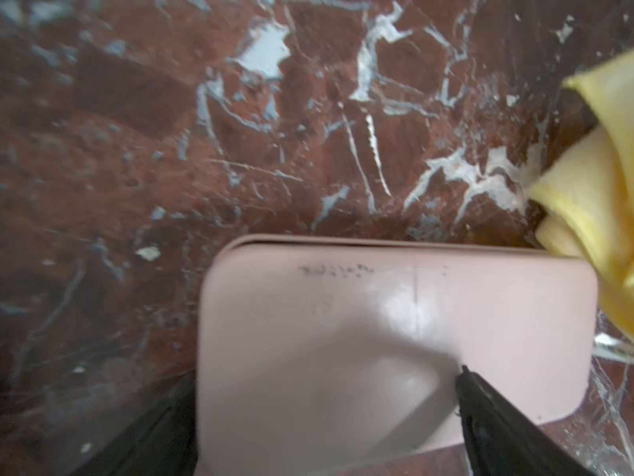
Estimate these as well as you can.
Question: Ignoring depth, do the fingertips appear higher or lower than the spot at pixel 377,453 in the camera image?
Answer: The fingertips are higher in the camera image.

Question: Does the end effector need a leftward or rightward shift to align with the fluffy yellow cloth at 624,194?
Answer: For alignment with the fluffy yellow cloth at 624,194, the direction of travel is right.

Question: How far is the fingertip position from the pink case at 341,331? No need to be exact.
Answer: The pink case at 341,331 lies roughly 28 mm from the fingertips.

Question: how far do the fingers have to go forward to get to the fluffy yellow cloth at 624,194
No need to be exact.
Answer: Moving straight along its axis, the tool tip reaches the level of the fluffy yellow cloth at 624,194 after 42 mm.

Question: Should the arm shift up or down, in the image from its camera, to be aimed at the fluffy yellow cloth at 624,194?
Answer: Per the wrist feed, pointing the jaws at the fluffy yellow cloth at 624,194 needs a move up.

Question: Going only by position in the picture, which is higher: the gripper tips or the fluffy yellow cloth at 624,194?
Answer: In the picture, the fluffy yellow cloth at 624,194 appears higher than the gripper tips.

